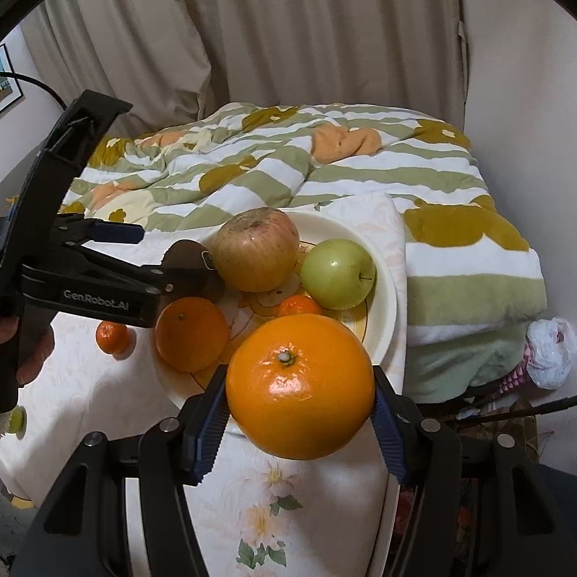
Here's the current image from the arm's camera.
**Question:** From the camera's view, to catch the small orange at (191, 333) before it topples sideways into the smooth green apple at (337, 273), put the support on its left or right side?
**Answer:** right

**Question:** Seen from the camera, is the motion left or right when the hand shifts sideways from where the smooth green apple is to where the small orange at (191, 333) is?
**Answer:** left

